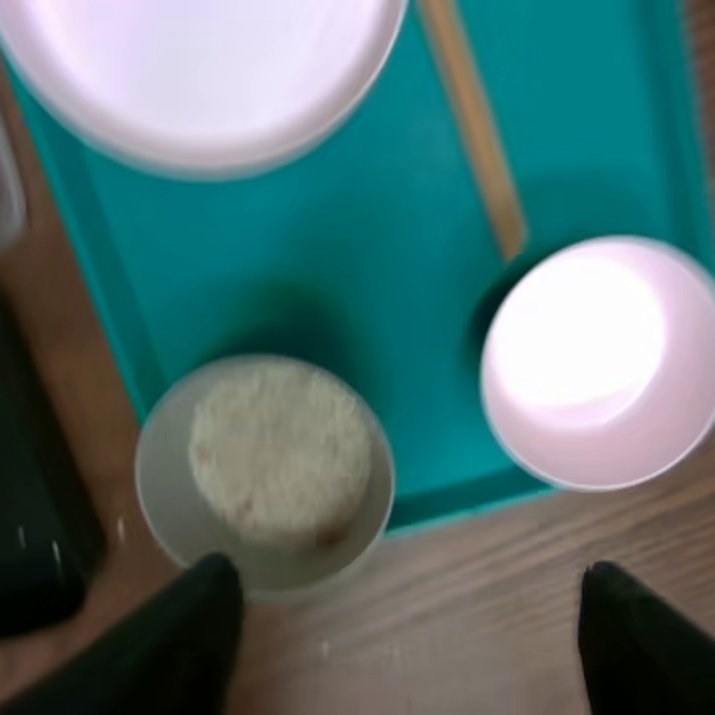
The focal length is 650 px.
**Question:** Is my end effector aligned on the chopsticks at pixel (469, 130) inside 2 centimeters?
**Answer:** No.

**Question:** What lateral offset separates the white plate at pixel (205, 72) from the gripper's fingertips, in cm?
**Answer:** Left: 9.7 centimeters.

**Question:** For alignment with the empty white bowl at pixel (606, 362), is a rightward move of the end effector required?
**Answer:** Yes.

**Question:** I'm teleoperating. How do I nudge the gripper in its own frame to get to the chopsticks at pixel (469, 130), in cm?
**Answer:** Right: 2.7 centimeters, up: 3.5 centimeters, forward: 25.5 centimeters.

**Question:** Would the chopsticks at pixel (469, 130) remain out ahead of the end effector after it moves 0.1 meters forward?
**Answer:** Yes.

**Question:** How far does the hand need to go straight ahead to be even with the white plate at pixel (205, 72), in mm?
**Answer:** 257 millimeters.

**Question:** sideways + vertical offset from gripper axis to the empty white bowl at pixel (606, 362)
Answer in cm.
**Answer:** Right: 10.1 centimeters, down: 7.8 centimeters.

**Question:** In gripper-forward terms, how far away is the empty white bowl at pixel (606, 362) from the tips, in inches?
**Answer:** 9.1 inches.

